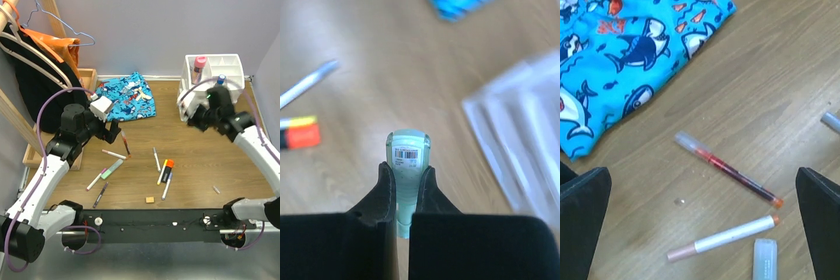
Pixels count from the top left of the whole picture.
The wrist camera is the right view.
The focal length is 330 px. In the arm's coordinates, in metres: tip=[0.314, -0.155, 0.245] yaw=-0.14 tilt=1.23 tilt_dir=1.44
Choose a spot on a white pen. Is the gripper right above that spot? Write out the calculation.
White pen: pixel (721, 237)
Where the gripper would land: (718, 224)
Gap right in the image ≈ 0.002 m
Gap up in the image ≈ -0.014 m
Image right, in the arm's axes = (cos(yaw), sin(yaw)) = (cos(-0.14), sin(-0.14)) = (0.990, -0.140)
Image up, in the arm's axes = (-sin(yaw), cos(yaw)) = (0.140, 0.990)
Move = gap right · image right + gap up · image up = 0.002 · (0.990, -0.140) + (-0.014) · (0.140, 0.990) = (0.000, -0.014) m
Goal = tip + move = (0.314, -0.155) + (0.000, -0.014) = (0.314, -0.169) m
Length of the move = √(0.000² + (-0.014)²) = 0.014 m
Lined up (within 0.02 m)? 0.014 < 0.02, so yes
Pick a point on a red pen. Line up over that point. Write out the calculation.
Red pen: pixel (727, 169)
Where the gripper would land: (718, 224)
Gap right in the image ≈ 0.010 m
Gap up in the image ≈ 0.059 m
Image right, in the arm's axes = (cos(yaw), sin(yaw)) = (cos(-0.14), sin(-0.14)) = (0.990, -0.140)
Image up, in the arm's axes = (-sin(yaw), cos(yaw)) = (0.140, 0.990)
Move = gap right · image right + gap up · image up = 0.010 · (0.990, -0.140) + 0.059 · (0.140, 0.990) = (0.018, 0.057) m
Goal = tip + move = (0.314, -0.155) + (0.018, 0.057) = (0.332, -0.098) m
Length of the move = √(0.018² + 0.057²) = 0.060 m
Lined up already (within 0.02 m)? 0.060 ≥ 0.02, so no
